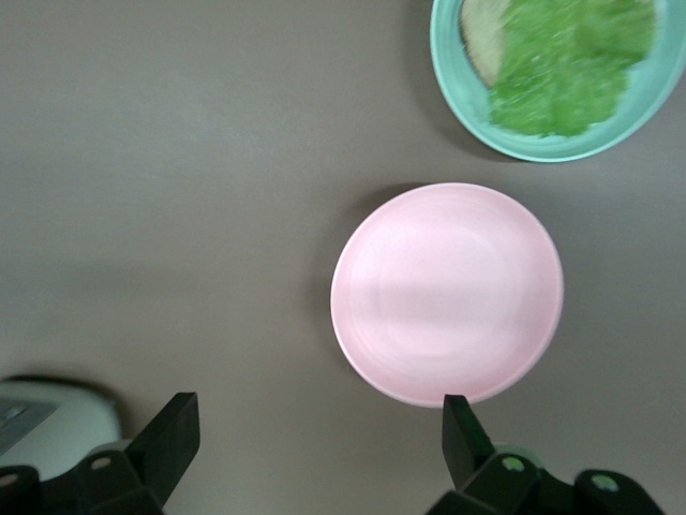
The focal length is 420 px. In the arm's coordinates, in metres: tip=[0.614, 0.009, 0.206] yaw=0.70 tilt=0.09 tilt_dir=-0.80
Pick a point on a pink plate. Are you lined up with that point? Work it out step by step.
Pink plate: at (446, 289)
Spot straight below the gripper: (332, 294)
Gap right in the image ~ 0.102 m
Gap up in the image ~ -0.003 m
Image right, in the arm's axes = (cos(yaw), sin(yaw)) = (cos(0.70), sin(0.70)) = (0.765, 0.644)
Image up, in the arm's axes = (-sin(yaw), cos(yaw)) = (-0.644, 0.765)
Move = gap right * image right + gap up * image up = 0.102 * (0.765, 0.644) + (-0.003) * (-0.644, 0.765) = (0.080, 0.063) m
Target = tip + move = (0.614, 0.009) + (0.080, 0.063) = (0.694, 0.072) m
Distance to move = sqrt(0.080**2 + 0.063**2) = 0.102 m
Lined up (within 0.02 m)? 0.102 >= 0.02, so no
